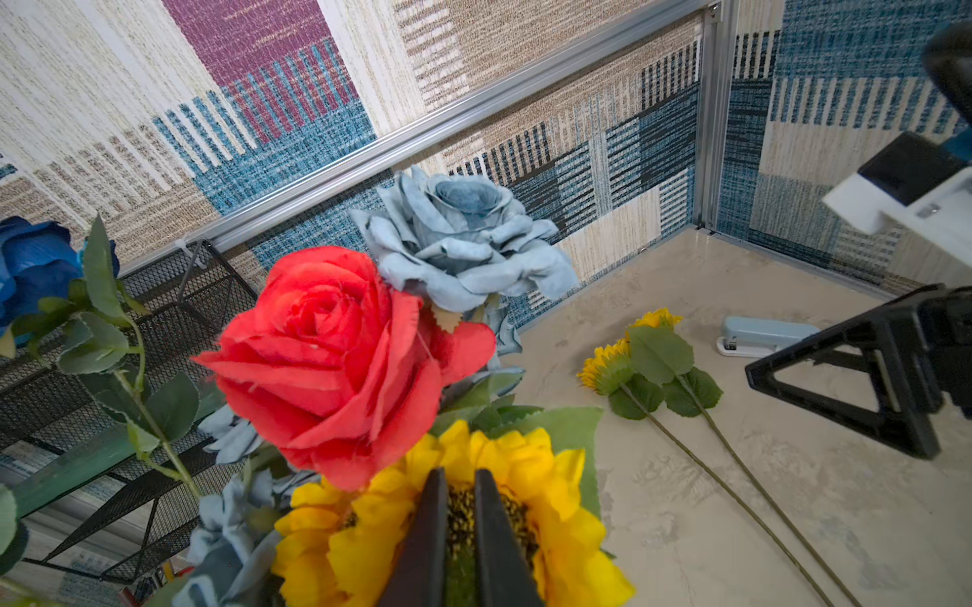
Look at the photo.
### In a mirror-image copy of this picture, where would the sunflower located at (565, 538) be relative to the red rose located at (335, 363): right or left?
left

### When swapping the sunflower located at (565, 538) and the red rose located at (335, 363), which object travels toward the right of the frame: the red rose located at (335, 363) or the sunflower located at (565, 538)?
the red rose

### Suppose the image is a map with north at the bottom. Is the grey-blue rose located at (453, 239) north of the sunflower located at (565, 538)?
no

